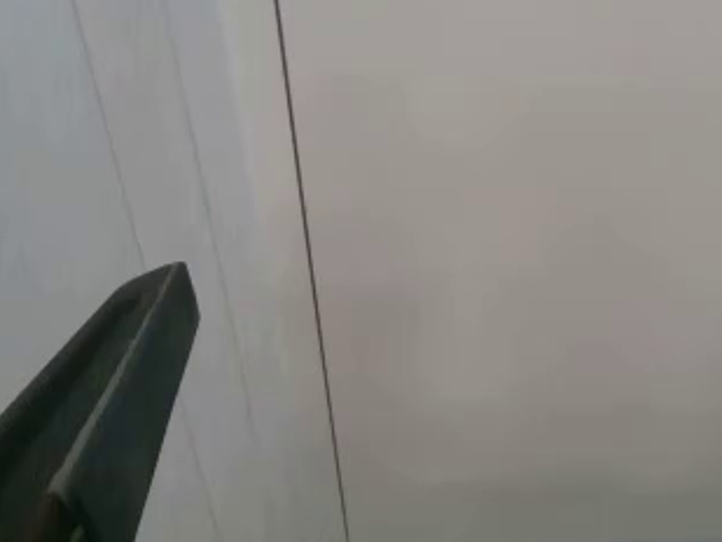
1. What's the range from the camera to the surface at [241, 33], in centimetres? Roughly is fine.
The distance between the lens and the surface at [241, 33] is 48 cm.
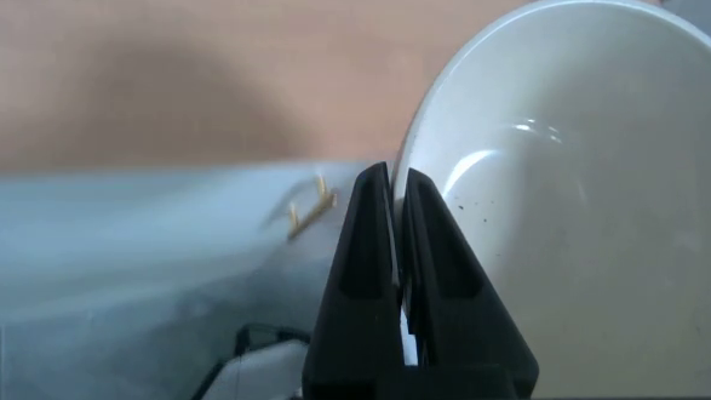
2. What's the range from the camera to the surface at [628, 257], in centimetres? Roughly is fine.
The distance between the lens and the surface at [628, 257] is 16 cm.
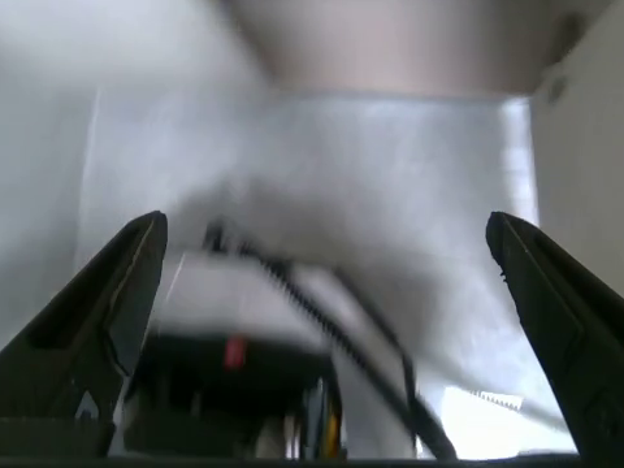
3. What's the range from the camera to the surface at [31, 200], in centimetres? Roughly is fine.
The distance between the lens and the surface at [31, 200] is 74 cm.
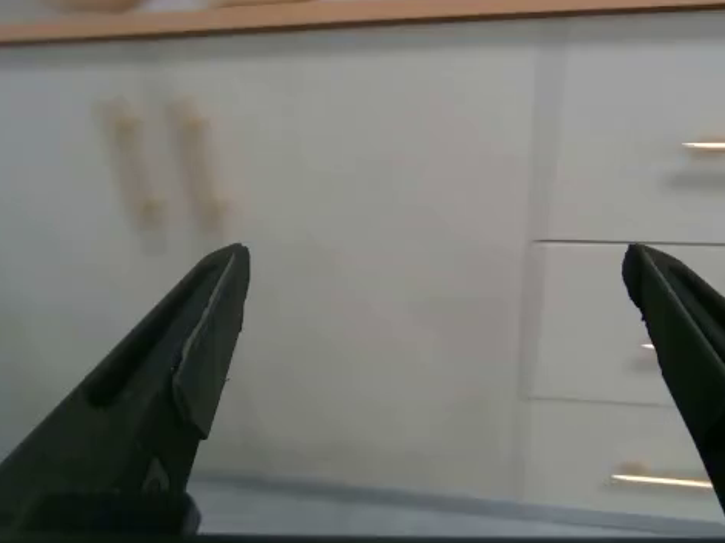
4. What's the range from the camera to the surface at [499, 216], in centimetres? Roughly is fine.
The distance between the lens and the surface at [499, 216] is 54 cm.
